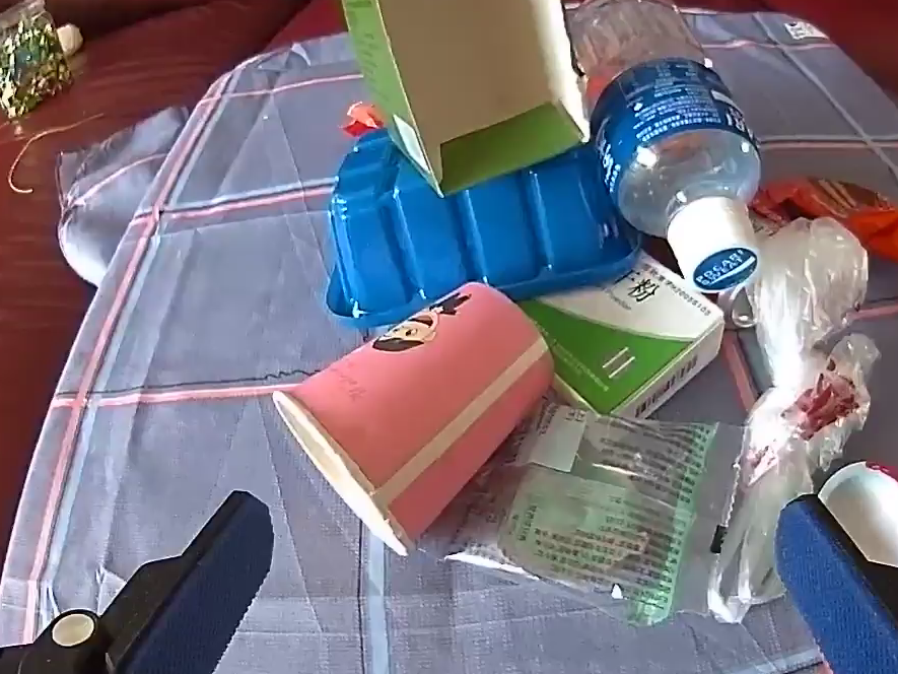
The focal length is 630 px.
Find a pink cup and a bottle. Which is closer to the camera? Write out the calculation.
Pink cup: at (405, 419), depth: about 19.3 cm
Bottle: at (676, 148), depth: about 21.4 cm
Compare the depths: 19.3 < 21.4
Closer to the camera: pink cup
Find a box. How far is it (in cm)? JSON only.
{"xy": [456, 20], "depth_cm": 19.5}
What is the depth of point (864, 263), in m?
0.221
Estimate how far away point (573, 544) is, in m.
0.205
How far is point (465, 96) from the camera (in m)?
0.218
